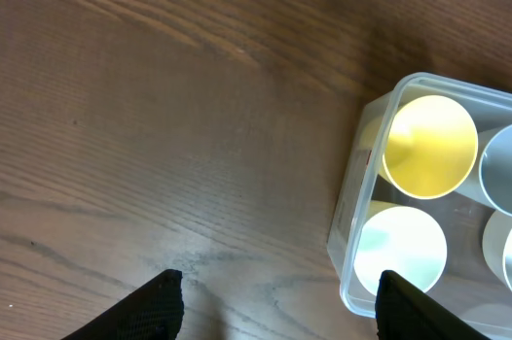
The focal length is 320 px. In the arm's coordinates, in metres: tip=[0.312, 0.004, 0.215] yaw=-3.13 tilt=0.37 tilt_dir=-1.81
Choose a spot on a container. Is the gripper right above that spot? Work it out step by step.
Container: at (470, 291)
Spot straight below the gripper: (253, 187)
Gap right in the picture ≈ 0.244 m
Gap up in the picture ≈ -0.121 m
Picture right, in the arm's axes = (cos(yaw), sin(yaw)) = (cos(-3.13), sin(-3.13)) = (-1.000, -0.012)
Picture up, in the arm's axes = (-sin(yaw), cos(yaw)) = (0.012, -1.000)
Move = gap right × picture right + gap up × picture up = 0.244 × (-1.000, -0.012) + (-0.121) × (0.012, -1.000) = (-0.245, 0.118) m
New position = tip + move = (0.312, 0.004) + (-0.245, 0.118) = (0.067, 0.122) m
Distance to move = √((-0.245)² + 0.118²) = 0.272 m
Lined up (within 0.02 m)? 0.272 ≥ 0.02, so no
